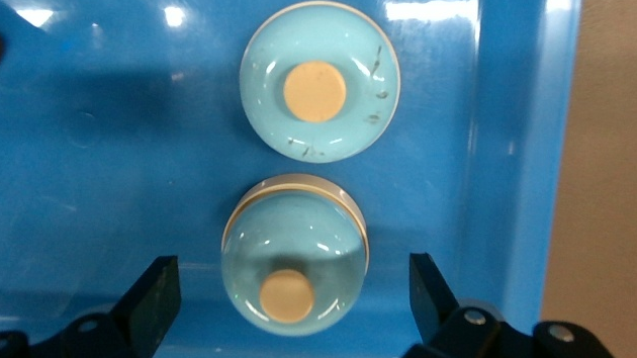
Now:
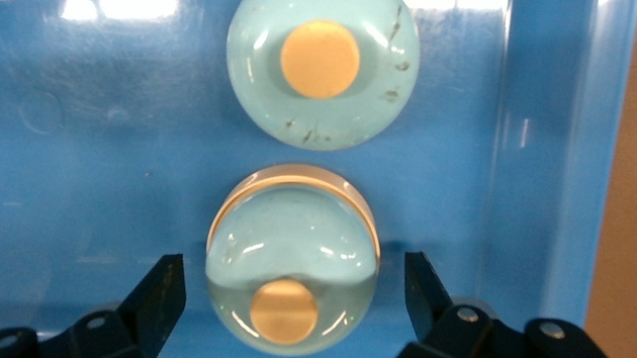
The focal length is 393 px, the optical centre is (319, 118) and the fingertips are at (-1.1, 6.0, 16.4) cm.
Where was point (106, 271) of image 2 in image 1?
[135, 265]
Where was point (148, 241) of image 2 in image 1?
[172, 239]
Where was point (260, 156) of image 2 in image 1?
[267, 166]
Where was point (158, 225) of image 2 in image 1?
[181, 225]
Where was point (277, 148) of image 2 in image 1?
[282, 159]
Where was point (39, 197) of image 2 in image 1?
[79, 201]
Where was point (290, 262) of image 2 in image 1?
[292, 256]
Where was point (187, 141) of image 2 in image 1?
[205, 152]
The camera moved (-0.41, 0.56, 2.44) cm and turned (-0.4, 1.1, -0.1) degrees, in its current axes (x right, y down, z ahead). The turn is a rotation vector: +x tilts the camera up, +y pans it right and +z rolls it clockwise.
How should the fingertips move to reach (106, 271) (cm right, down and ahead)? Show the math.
Same point in image 1: (135, 265)
Lens distortion: small
Without the rotation = (135, 265) rotated by (0.4, -1.1, 0.1) degrees = (126, 263)
Parallax in x = 126 - 106 = 20 px
Pixels from centre = 126 - 319 = -193 px
Depth = (focal length * move right - pixels from centre * move ahead) / parallax = (393 * (-0.41) - (-193) * 2.44) / 20 = (-161.13 - (-470.92)) / 20 = 309.79 / 20 = 15.5 cm
Right of the camera = (x - centre x) * depth / focal length = (106 - 319) * 15.5 / 393 = -8.4 cm
Down from the camera = (y - centre y) * depth / focal length = (271 - 118) * 15.5 / 393 = 6.0 cm
From the fingertips = (right, down, depth) - fingertips = (-8.4, 6.0, 15.5) - (-1.1, 6.0, 16.4) = (-7.3, 0.0, -0.9) cm
Between the fingers? no
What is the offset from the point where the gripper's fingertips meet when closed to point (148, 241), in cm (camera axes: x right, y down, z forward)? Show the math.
Same point in image 1: (172, 239)
Lens distortion: small
Without the rotation = (172, 239) rotated by (0.4, -1.1, 0.1) degrees = (163, 237)
Parallax in x = 163 - 148 = 15 px
Pixels from centre = 163 - 319 = -156 px
Depth = (focal length * move right - pixels from centre * move ahead) / parallax = (393 * (-0.41) - (-156) * 2.44) / 15 = (-161.13 - (-380.64)) / 15 = 219.51 / 15 = 14.6 cm
Right of the camera = (x - centre x) * depth / focal length = (148 - 319) * 14.6 / 393 = -6.4 cm
Down from the camera = (y - centre y) * depth / focal length = (241 - 118) * 14.6 / 393 = 4.6 cm
From the fingertips = (right, down, depth) - fingertips = (-6.4, 4.6, 14.6) - (-1.1, 6.0, 16.4) = (-5.3, -1.4, -1.8) cm
Between the fingers? no
